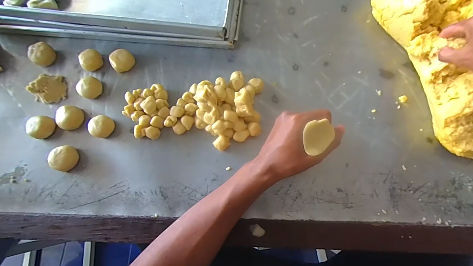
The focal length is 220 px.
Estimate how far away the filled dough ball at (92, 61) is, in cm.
40.7
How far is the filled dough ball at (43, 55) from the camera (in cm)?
41.4
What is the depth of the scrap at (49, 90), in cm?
39.1
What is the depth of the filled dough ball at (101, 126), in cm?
37.1
